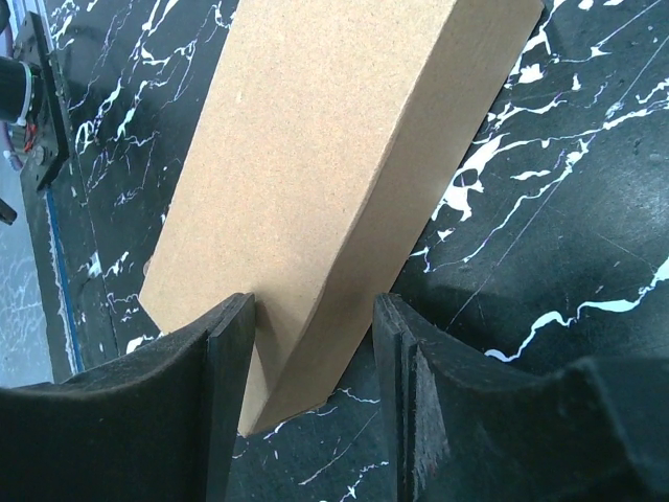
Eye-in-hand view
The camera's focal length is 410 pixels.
Which is further off, the spot at (213, 66) or the spot at (525, 199)?
(A) the spot at (213, 66) (B) the spot at (525, 199)
Answer:
(A) the spot at (213, 66)
Distance of the spot at (641, 213) from the lens?
(A) 21 millimetres (B) 38 millimetres (C) 124 millimetres (D) 68 millimetres
Answer:
(C) 124 millimetres
What's the range from the camera to the spot at (440, 96)?
(A) 188 millimetres (B) 85 millimetres (C) 126 millimetres (D) 57 millimetres
Answer:
(C) 126 millimetres
Tell me how far it is between the spot at (440, 96) and the spot at (299, 157).
(A) 104 millimetres (B) 49 millimetres
Answer:
(B) 49 millimetres
Which lies at the greater depth: the spot at (25, 186) or the spot at (211, 50)?
(A) the spot at (25, 186) (B) the spot at (211, 50)
Answer:
(A) the spot at (25, 186)
Depth estimate for the spot at (299, 157), please.
(A) 138 millimetres (B) 85 millimetres
Answer:
(A) 138 millimetres
